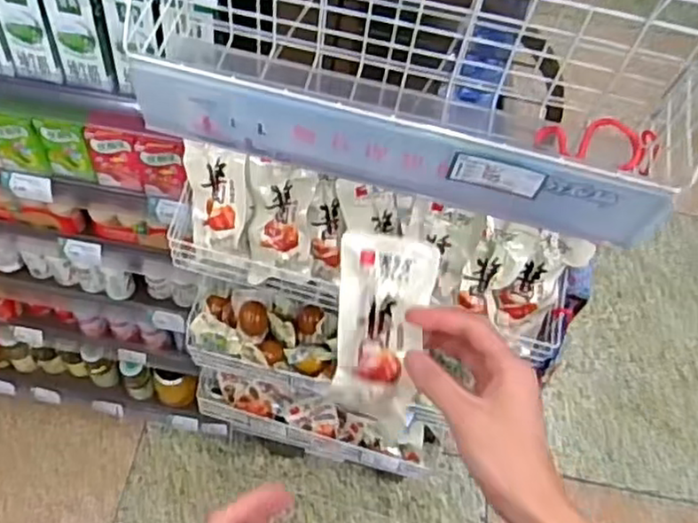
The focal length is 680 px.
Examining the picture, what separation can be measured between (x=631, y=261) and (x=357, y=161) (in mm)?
1658

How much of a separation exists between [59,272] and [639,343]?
57.36 inches

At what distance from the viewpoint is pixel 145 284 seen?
3.893ft

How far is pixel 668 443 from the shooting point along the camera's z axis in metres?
1.743

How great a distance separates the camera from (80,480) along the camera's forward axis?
1.553 metres

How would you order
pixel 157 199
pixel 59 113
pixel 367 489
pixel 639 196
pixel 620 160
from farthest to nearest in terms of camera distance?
pixel 367 489
pixel 157 199
pixel 59 113
pixel 620 160
pixel 639 196

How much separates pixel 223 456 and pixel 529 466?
1.272m

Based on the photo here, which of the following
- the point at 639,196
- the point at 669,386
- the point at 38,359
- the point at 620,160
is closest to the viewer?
the point at 639,196

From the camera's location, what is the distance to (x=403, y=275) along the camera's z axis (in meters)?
0.526

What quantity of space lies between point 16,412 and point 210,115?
1370mm

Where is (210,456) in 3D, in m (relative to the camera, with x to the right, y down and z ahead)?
(-0.325, 0.447, 1.610)

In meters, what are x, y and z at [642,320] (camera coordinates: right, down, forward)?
(0.775, 0.148, 1.896)

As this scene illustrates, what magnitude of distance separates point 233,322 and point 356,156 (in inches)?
18.65

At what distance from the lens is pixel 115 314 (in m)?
1.294

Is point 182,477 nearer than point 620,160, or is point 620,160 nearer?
point 620,160

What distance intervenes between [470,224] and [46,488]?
4.239 ft

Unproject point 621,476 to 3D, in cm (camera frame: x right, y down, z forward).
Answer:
(63.3, 49.7, 170.7)

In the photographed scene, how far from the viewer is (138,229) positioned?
982 mm

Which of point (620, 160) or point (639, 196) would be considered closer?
point (639, 196)

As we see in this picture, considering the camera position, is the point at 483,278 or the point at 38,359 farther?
the point at 38,359

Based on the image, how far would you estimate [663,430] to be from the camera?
5.754ft

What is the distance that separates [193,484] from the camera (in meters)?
1.581

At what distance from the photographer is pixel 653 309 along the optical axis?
1914mm
